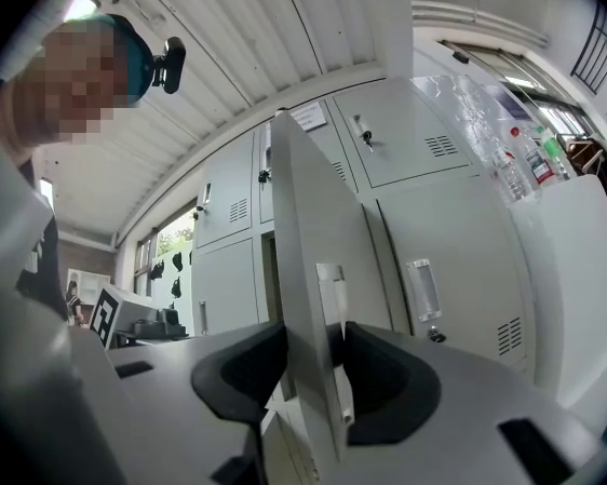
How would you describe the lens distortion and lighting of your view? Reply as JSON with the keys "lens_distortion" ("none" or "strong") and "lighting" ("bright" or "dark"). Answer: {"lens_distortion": "strong", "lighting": "bright"}
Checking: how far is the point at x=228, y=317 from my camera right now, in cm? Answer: 41.0
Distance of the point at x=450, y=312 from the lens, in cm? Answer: 21.2
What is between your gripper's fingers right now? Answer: An open grey locker door
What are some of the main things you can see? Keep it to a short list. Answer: Grey lockers, plastic bottles, keys, a person, windows
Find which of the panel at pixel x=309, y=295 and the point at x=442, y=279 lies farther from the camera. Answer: point at x=442, y=279
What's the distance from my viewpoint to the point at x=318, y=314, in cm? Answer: 8.9
